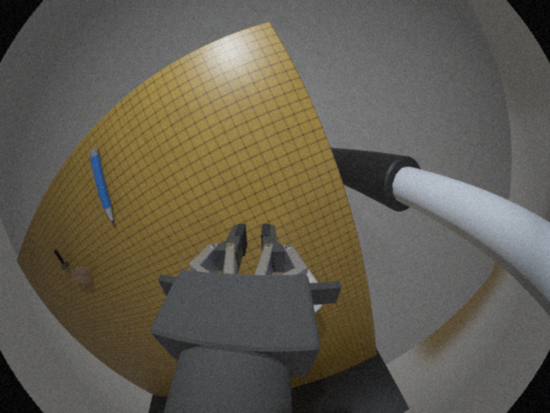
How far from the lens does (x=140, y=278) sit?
0.895 feet

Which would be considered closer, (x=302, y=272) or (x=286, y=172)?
(x=302, y=272)

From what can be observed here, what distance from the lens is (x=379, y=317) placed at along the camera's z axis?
6.123ft

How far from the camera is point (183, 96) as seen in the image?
0.199 m

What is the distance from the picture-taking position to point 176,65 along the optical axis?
0.600 ft

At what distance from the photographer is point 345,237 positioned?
28.8cm

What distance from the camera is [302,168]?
24.7 centimetres

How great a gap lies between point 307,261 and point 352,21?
166.8 centimetres

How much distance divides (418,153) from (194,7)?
2.062 meters

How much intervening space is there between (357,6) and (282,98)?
1692 mm

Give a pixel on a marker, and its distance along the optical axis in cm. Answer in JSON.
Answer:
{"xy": [100, 182], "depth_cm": 20.2}

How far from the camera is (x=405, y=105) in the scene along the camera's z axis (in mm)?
1123

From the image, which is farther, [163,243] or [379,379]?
[379,379]

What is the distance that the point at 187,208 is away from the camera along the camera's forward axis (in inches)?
9.68

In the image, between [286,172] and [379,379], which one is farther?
[379,379]

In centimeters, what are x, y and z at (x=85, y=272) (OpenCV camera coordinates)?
(-38.9, 13.5, 24.2)

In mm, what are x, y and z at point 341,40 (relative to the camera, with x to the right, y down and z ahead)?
(465, -1154, 938)

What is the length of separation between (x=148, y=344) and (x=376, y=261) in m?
1.745

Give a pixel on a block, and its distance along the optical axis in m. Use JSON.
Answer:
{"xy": [82, 274], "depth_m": 0.230}
